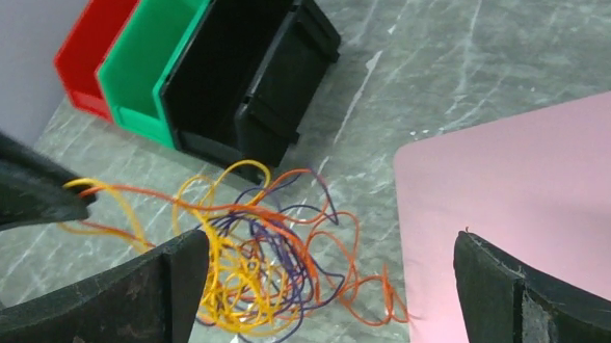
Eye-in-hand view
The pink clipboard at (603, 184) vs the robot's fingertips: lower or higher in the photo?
higher

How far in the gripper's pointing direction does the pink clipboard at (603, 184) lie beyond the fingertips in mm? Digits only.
110

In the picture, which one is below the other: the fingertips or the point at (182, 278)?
the point at (182, 278)

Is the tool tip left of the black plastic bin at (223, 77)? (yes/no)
no

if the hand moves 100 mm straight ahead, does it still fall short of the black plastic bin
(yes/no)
yes

